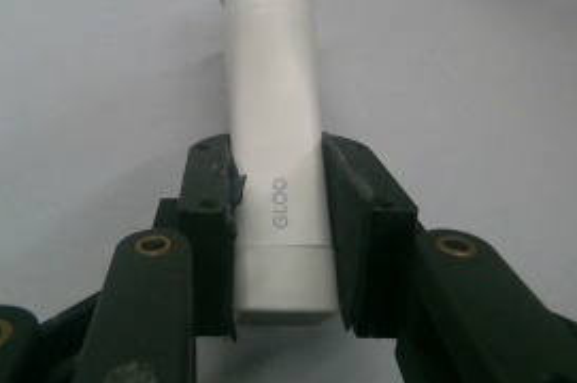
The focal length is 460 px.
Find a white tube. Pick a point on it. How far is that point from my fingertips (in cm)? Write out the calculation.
Where the fingertips would meet: at (269, 176), depth: about 11.2 cm
White tube: at (286, 292), depth: about 7.8 cm
Ahead = object depth - fingertip depth = 7.8 - 11.2 = -3.4 cm
Right of the fingertips: about 0.0 cm
Down from the fingertips: about 1.9 cm
Distance = sqrt(ahead^2 + right^2 + down^2) = sqrt((-3.4)^2 + 0.0^2 + 1.9^2) = 3.9 cm
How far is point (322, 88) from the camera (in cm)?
13.9
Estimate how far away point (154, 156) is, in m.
0.12
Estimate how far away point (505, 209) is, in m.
0.12
